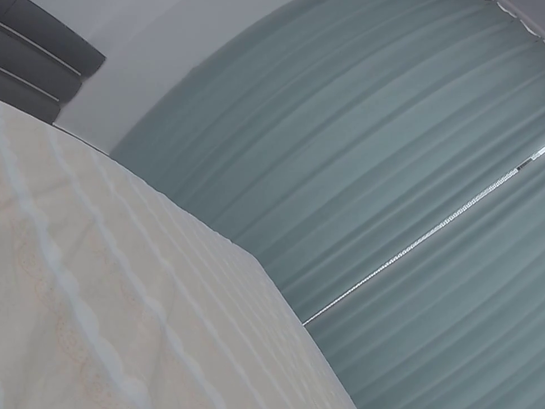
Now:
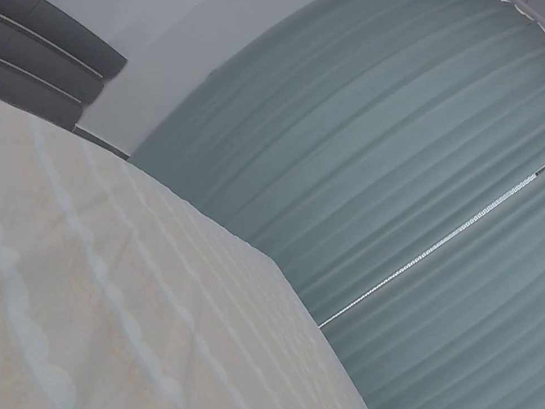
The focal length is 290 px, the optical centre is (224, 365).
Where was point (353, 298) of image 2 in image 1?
[337, 295]
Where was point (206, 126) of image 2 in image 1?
[186, 125]
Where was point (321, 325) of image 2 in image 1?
[305, 323]
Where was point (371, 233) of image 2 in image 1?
[354, 229]
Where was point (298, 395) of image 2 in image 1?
[285, 395]
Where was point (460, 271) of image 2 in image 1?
[444, 266]
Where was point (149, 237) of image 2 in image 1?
[116, 224]
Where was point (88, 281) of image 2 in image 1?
[36, 267]
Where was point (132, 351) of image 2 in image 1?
[85, 347]
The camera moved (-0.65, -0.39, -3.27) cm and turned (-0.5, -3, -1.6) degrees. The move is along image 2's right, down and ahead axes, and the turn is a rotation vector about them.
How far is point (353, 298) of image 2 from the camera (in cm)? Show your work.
Match in image 1: (337, 295)
Lens distortion: too large to triangulate
Estimated depth ≈ 132.7 cm
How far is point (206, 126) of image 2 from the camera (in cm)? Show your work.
Match in image 1: (186, 125)
Lens distortion: too large to triangulate
Estimated depth ≈ 155.2 cm
